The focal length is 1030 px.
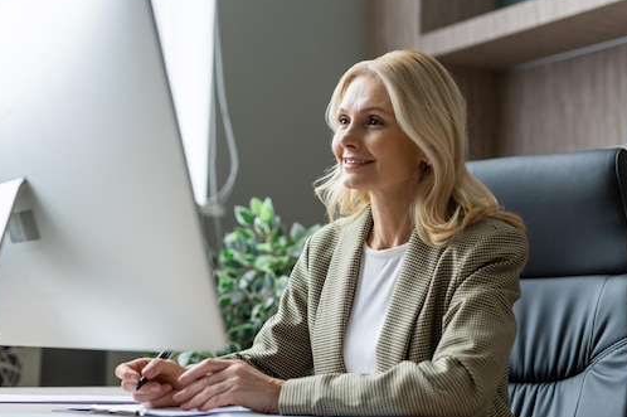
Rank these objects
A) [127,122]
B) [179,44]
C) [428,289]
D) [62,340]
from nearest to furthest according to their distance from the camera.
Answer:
[127,122], [62,340], [428,289], [179,44]

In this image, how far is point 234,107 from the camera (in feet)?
11.1

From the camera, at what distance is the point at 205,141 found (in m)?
3.30

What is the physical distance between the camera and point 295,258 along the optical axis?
2.84 meters

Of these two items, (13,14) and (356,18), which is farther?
(356,18)

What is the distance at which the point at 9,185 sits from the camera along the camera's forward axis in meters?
1.21

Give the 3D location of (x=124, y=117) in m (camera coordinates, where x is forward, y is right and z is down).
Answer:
(1.04, -0.19, -0.09)

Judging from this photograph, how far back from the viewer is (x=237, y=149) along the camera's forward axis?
3.37 m

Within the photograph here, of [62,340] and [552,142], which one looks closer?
[62,340]

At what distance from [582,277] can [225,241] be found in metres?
1.36

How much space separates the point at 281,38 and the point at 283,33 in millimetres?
22

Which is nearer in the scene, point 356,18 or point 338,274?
point 338,274

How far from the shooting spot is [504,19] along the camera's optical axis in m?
3.24

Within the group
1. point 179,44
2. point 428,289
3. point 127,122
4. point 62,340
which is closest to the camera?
point 127,122

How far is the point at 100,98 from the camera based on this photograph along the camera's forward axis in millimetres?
1069

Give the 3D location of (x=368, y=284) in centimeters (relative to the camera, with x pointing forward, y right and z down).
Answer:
(174, 9, 13)

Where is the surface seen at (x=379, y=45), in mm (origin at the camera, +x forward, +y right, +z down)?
(3695, 237, -583)

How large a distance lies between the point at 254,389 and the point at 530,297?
73 cm

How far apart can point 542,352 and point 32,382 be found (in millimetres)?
1539

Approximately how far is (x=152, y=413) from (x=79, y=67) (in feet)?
1.48

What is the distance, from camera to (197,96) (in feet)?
10.8

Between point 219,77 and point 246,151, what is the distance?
0.26 m

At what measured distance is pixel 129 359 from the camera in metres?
3.08
